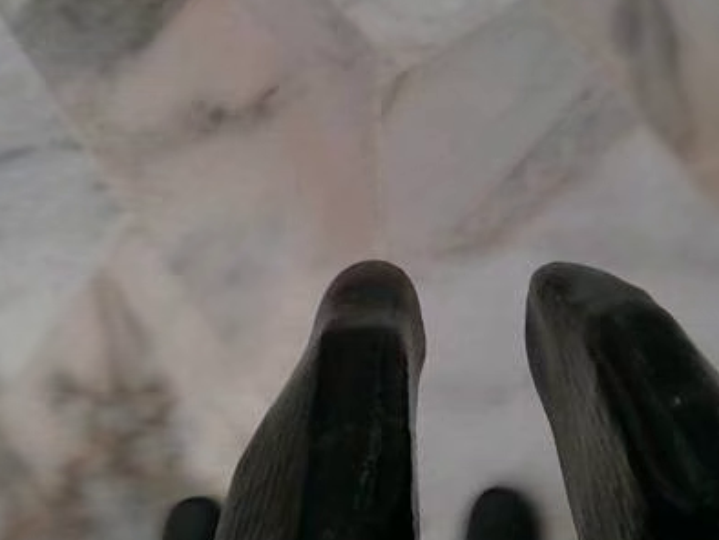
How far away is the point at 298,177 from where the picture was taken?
792mm

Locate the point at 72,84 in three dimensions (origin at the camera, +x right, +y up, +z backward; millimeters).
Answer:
(-346, 223, -895)

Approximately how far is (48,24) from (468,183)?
22.51 inches

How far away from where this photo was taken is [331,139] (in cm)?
79.7

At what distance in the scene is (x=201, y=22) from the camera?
87.7 cm

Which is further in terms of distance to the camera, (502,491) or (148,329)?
(148,329)

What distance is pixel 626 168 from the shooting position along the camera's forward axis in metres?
0.717

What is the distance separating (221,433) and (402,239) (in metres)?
0.261

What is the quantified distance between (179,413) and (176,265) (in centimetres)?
15.6

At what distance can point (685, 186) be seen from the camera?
0.702m

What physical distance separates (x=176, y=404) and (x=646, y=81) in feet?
1.919

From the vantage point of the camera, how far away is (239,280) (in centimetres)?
77.4

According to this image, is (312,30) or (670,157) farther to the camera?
(312,30)

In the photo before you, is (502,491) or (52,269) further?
(52,269)

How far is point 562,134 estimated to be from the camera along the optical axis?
0.740 metres

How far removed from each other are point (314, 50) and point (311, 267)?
259mm

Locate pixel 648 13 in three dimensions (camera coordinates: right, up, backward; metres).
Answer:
(0.312, 0.276, -0.766)

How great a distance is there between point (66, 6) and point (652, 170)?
72.7cm

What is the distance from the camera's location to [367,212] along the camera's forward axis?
763mm

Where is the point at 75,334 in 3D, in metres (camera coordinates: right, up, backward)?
(-0.303, -0.069, -0.806)

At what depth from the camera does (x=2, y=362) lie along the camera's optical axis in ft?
2.697
